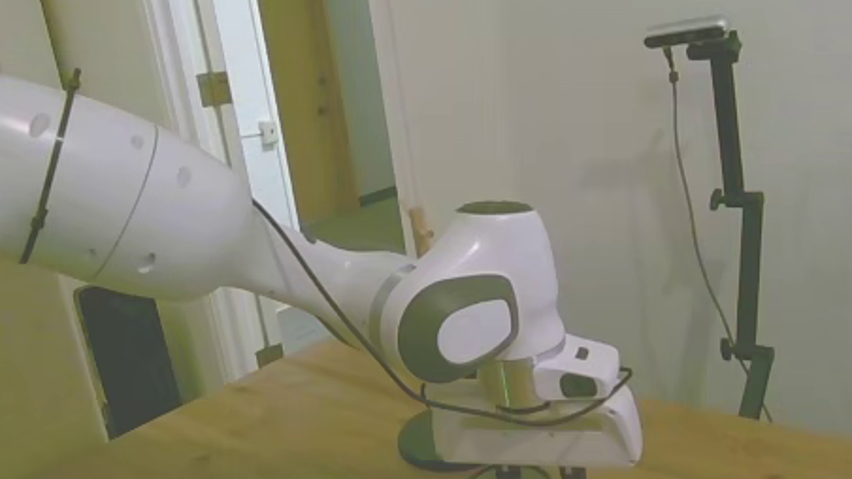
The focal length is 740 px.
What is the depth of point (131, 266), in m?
0.446
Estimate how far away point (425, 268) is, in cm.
59.5
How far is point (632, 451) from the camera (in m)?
0.655
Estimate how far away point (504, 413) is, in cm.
69.3
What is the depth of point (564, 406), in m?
0.654
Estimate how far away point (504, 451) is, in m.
0.703
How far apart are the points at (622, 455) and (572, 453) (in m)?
0.046
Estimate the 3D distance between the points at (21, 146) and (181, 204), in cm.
8.9
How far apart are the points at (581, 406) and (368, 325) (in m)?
0.201
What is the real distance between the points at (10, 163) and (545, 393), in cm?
43.8
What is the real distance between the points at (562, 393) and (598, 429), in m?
0.053
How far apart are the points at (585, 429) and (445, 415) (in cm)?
13.4
